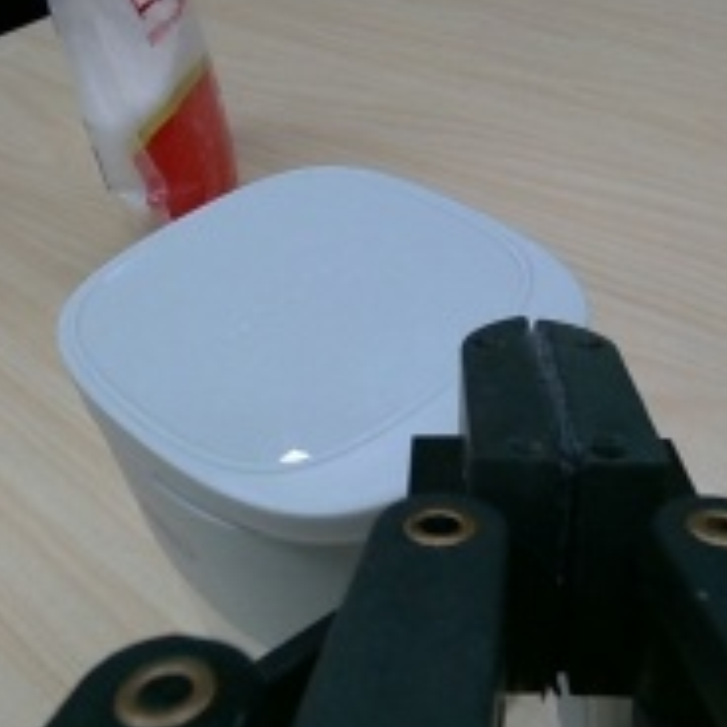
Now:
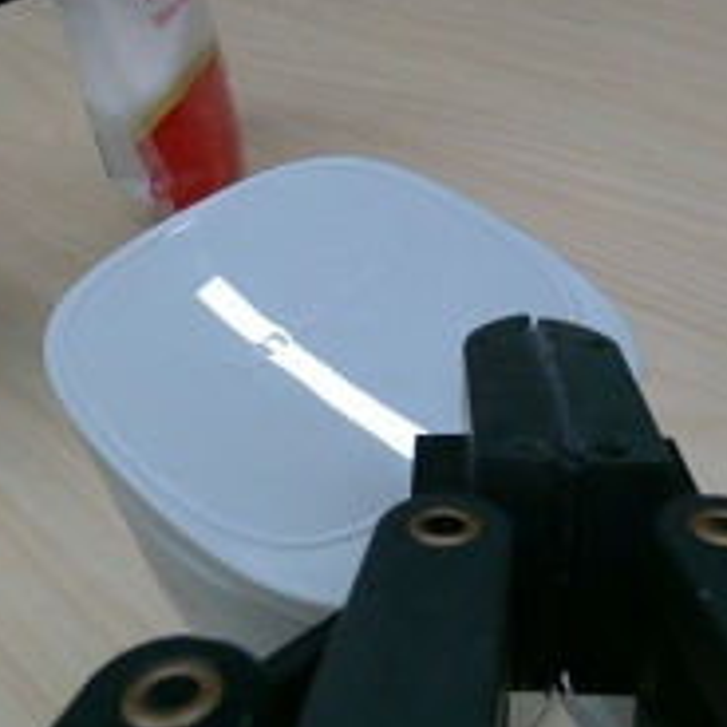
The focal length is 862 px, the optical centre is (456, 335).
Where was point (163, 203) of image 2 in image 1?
[160, 212]
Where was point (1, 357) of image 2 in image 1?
[8, 364]
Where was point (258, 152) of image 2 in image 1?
[250, 164]
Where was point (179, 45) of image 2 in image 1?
[173, 62]
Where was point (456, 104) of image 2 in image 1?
[441, 115]
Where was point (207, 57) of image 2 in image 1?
[199, 74]
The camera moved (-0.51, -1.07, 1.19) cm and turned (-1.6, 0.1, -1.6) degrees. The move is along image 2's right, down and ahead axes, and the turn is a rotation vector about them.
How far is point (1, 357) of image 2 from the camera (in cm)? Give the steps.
Same point in image 1: (8, 364)
Lens distortion: small
Without the rotation = (8, 364) rotated by (1.6, -0.1, 1.6) degrees = (6, 327)
Shift in y = 327 - 357 = -30 px
Pixels from centre = 327 - 335 = -8 px
Depth = (focal length · move down - pixels from centre · move ahead) / shift = (862 · (-1.07) - (-8) · 1.19) / (-30) = (-922.34 - (-9.52)) / (-30) = -912.82 / (-30) = 30.4 cm
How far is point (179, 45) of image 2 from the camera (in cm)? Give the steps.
Same point in image 1: (173, 62)
Lens distortion: small
Without the rotation = (173, 62) rotated by (1.6, -0.1, 1.6) degrees = (177, 27)
Shift in y = 27 - 45 = -18 px
Pixels from centre = 27 - 335 = -308 px
Depth = (focal length · move down - pixels from centre · move ahead) / shift = (862 · (-1.07) - (-308) · 1.19) / (-18) = (-922.34 - (-366.52)) / (-18) = -555.82 / (-18) = 30.9 cm
